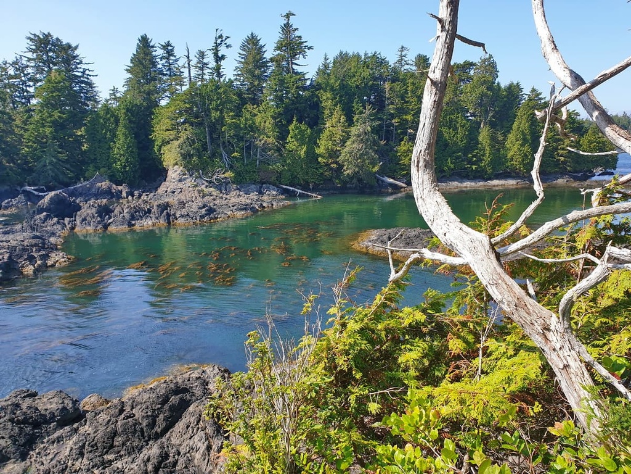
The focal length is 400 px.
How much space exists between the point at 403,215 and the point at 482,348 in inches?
1078

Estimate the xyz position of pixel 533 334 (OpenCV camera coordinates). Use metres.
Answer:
(1.80, 0.81, 3.32)

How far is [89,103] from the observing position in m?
52.8

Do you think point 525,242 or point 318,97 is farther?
point 318,97

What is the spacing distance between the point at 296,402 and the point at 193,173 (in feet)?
134

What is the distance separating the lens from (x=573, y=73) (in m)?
4.35

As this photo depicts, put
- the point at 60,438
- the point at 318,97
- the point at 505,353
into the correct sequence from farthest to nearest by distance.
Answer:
the point at 318,97 → the point at 60,438 → the point at 505,353

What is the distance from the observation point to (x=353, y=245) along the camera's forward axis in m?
22.6

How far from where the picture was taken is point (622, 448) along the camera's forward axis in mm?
2279

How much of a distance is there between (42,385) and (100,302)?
19.6 ft

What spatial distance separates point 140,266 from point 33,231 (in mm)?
12572

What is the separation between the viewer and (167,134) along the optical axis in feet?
138

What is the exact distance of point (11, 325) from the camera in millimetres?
13398

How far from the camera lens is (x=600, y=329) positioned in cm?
437

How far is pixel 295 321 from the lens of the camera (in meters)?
13.0

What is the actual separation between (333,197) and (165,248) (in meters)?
22.1

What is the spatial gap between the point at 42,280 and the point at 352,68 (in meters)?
46.7

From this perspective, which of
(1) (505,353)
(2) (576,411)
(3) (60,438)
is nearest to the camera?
(2) (576,411)

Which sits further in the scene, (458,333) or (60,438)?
(60,438)

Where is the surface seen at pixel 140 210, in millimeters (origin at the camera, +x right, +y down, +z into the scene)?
(-14052, -2156, 32250)

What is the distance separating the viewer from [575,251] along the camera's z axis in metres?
5.18

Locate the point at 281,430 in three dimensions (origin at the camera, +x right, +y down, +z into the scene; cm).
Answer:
(-30, 167, 346)

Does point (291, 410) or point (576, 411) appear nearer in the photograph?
point (576, 411)
